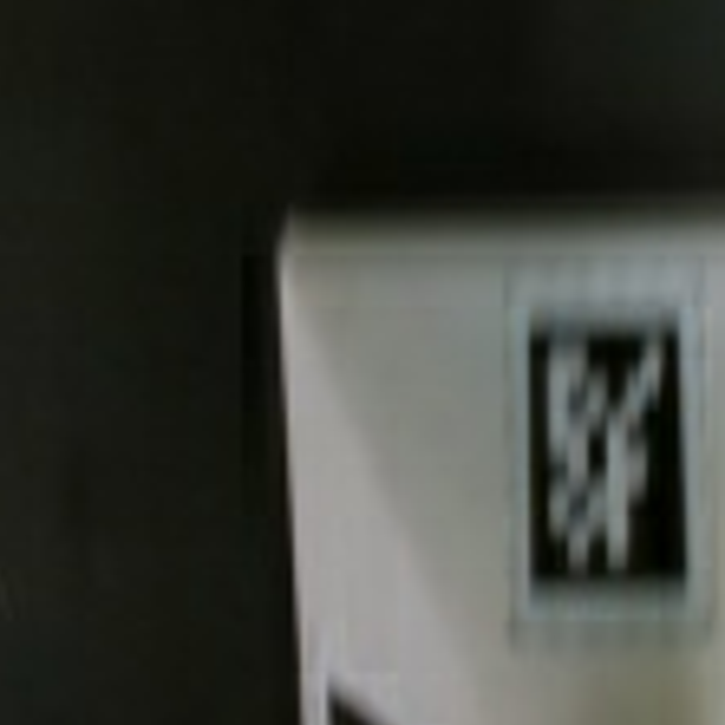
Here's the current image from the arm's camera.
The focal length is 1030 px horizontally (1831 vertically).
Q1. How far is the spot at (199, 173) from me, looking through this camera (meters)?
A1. 0.147

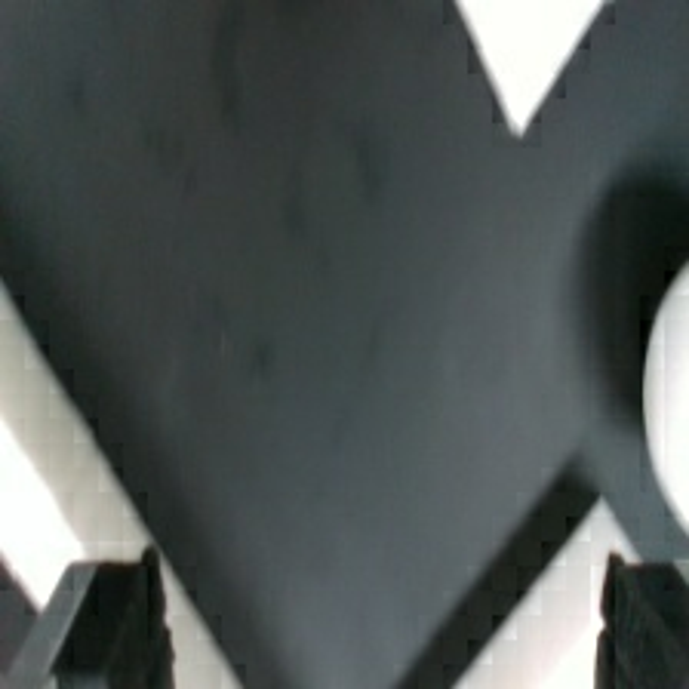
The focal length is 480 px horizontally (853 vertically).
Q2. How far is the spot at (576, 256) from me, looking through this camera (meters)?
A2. 0.193

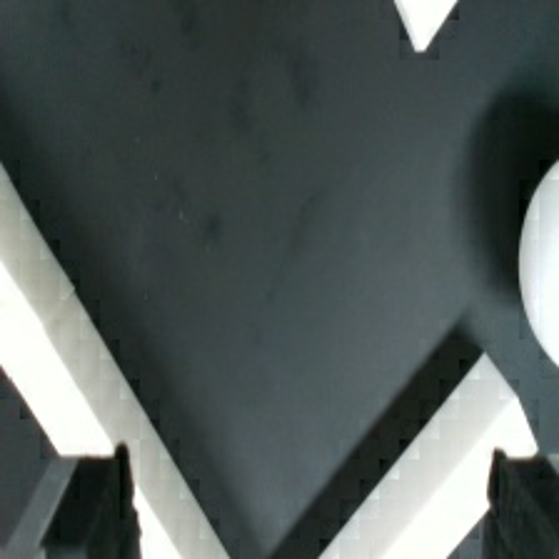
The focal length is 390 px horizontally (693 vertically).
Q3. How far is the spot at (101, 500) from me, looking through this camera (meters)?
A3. 0.070

